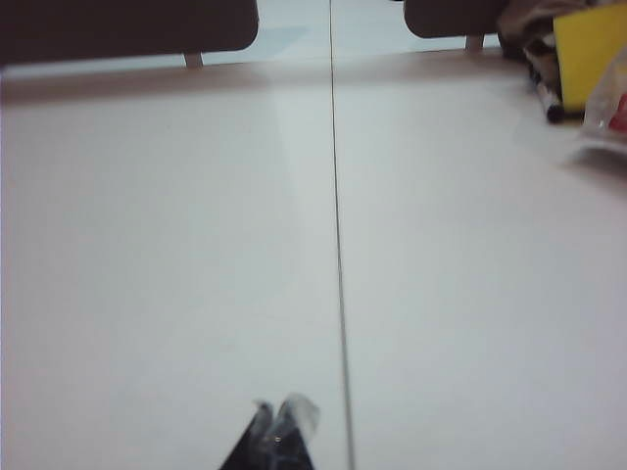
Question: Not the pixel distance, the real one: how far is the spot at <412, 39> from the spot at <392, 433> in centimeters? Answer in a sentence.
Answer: It comes to 63.9 cm.

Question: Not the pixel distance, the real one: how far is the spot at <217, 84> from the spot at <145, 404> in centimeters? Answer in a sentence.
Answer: It comes to 46.9 cm.

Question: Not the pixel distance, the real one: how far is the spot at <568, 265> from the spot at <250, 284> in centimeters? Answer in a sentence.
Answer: It comes to 20.4 cm.

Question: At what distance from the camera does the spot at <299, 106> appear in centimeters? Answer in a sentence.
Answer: I'd say 52.3 cm.

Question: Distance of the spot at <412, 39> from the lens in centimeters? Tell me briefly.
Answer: Maybe 69.7 cm.

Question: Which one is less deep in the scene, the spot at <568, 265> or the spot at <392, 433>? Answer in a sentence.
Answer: The spot at <392, 433> is the nearer one.

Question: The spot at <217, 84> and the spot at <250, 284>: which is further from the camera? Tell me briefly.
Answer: The spot at <217, 84>, by depth.

